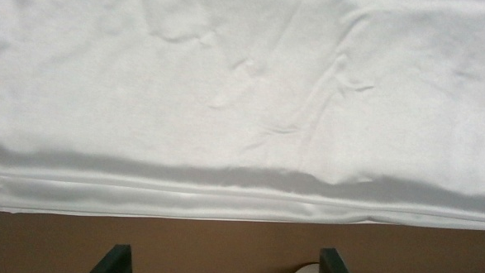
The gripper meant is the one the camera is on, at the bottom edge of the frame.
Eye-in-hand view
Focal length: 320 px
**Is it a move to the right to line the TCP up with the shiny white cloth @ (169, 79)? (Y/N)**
N

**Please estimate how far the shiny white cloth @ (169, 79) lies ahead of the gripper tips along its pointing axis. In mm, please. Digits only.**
260

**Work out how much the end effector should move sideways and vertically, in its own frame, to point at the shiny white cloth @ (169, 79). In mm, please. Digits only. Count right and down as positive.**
-89, -120

